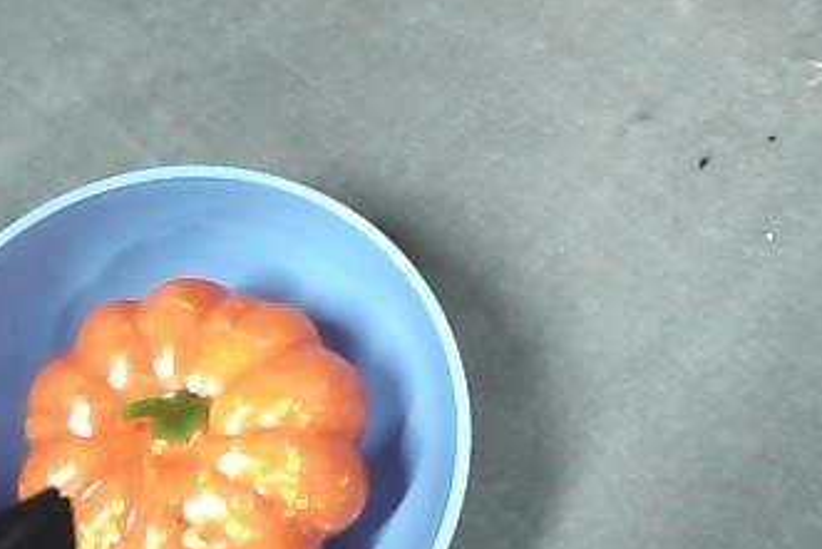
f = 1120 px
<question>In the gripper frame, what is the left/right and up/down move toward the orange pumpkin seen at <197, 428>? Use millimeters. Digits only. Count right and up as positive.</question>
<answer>[-66, -57]</answer>
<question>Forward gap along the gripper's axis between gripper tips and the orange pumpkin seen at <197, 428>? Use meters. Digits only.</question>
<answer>0.119</answer>
